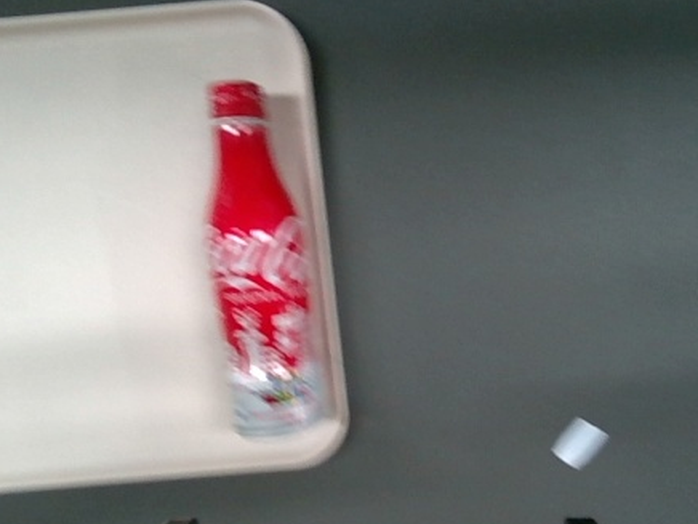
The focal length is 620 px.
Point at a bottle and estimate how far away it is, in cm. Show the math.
Location: (260, 270)
Opposite edges: (230, 83), (287, 431)
Span in pixels = √((287 − 230)² + (431 − 83)²) = 353 px
True span ≈ 19.1 cm
Depth = focal length × true span / span in pixels = 620 × 19.1 / 353 = 33.5 cm
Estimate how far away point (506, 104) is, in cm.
35.3
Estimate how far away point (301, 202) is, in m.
0.36
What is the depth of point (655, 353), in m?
0.38
